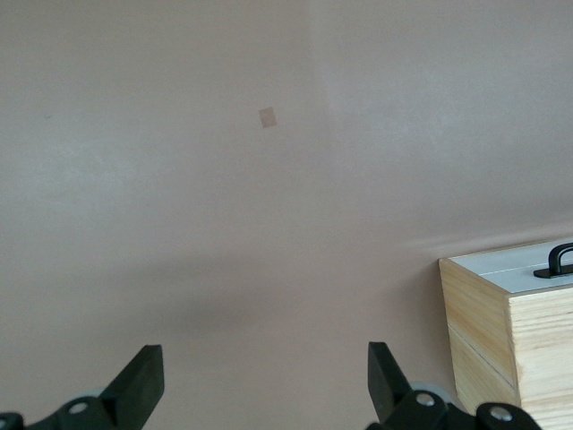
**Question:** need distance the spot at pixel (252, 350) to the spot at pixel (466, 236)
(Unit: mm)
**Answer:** 416

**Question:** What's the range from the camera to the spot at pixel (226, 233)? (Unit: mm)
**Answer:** 593

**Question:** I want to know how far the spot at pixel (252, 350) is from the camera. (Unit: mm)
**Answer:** 615

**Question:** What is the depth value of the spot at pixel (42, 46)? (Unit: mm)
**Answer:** 569

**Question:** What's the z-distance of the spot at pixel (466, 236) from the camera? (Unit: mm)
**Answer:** 578

